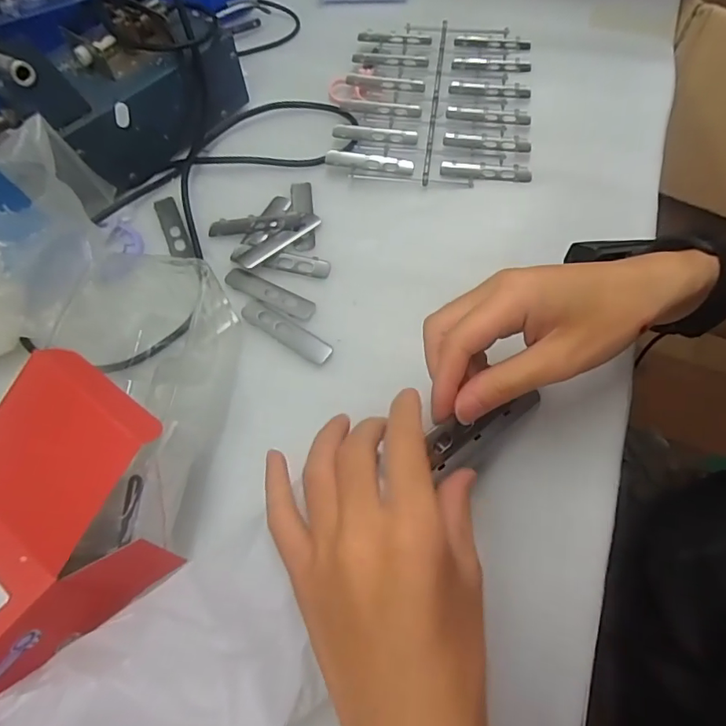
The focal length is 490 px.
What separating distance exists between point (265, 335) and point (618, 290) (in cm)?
23.3

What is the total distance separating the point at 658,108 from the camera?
45.7 centimetres

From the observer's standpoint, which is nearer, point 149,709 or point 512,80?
point 149,709

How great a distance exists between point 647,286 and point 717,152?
1.391 feet

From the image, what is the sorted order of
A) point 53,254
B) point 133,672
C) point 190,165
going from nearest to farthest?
point 133,672 → point 53,254 → point 190,165

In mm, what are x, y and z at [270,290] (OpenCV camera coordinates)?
(-71, -56, 382)

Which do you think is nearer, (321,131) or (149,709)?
(149,709)

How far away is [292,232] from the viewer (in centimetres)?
40.5

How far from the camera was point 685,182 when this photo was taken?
56.0 centimetres

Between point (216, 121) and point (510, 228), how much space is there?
0.30 metres

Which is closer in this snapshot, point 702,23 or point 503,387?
point 503,387

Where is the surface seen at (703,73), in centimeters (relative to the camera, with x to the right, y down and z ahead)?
(35.7, -30.3, 51.5)

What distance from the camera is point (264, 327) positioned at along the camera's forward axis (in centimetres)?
36.5

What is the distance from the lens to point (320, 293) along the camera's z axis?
0.38 metres

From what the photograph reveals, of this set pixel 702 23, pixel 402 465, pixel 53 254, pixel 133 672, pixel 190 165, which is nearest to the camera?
pixel 402 465

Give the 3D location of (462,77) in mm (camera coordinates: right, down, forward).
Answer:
(99, -282, 491)

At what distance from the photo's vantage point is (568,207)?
1.334ft

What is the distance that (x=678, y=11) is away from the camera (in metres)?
0.54

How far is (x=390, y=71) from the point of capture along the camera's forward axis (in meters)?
0.49

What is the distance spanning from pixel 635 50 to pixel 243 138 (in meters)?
0.41

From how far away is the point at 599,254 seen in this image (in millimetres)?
321

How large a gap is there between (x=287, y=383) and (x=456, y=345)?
0.459 feet

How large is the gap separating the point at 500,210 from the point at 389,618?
334 millimetres
